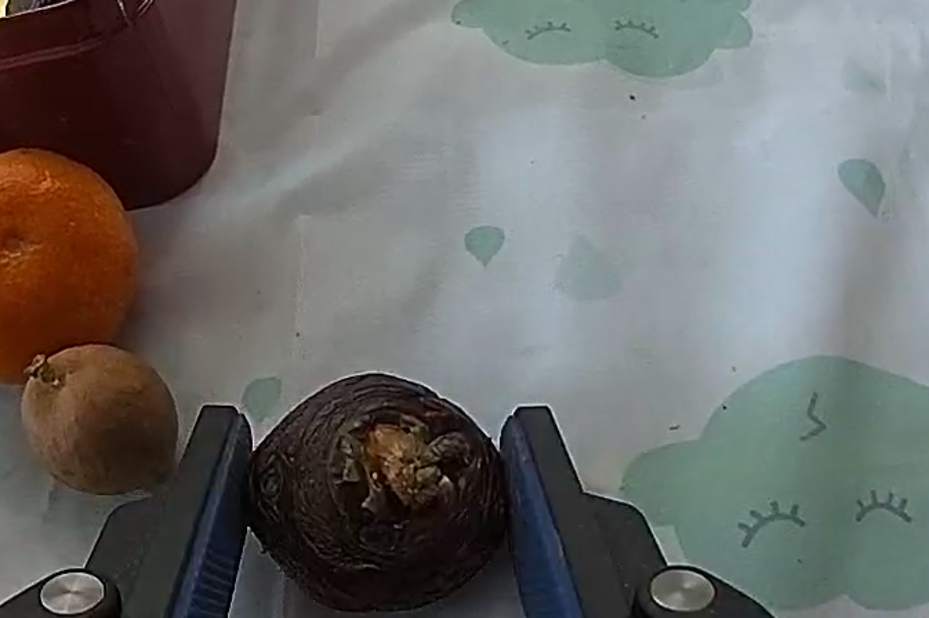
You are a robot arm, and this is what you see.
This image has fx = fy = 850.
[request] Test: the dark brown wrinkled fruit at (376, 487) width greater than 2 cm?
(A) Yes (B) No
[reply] (A) Yes
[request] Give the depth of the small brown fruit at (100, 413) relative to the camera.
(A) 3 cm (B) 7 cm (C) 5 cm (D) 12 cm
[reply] (D) 12 cm
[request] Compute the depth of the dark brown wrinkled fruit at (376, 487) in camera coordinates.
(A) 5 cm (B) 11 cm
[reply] (B) 11 cm
